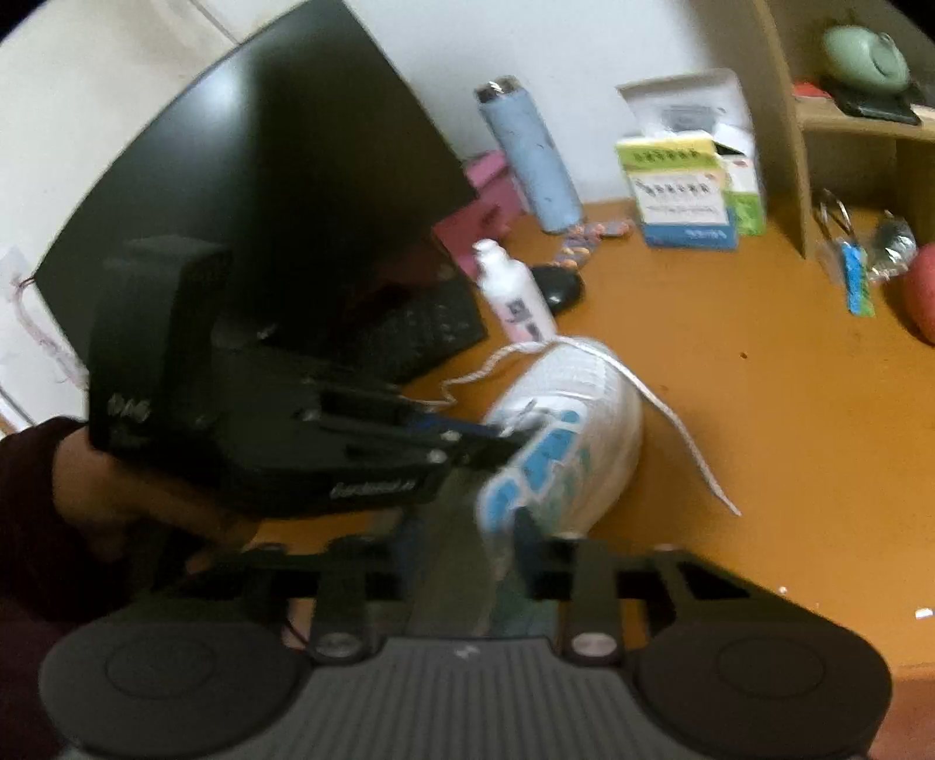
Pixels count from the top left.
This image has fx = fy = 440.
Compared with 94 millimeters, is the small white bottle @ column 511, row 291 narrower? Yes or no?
Yes

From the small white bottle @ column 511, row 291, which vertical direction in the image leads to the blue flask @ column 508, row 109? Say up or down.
up

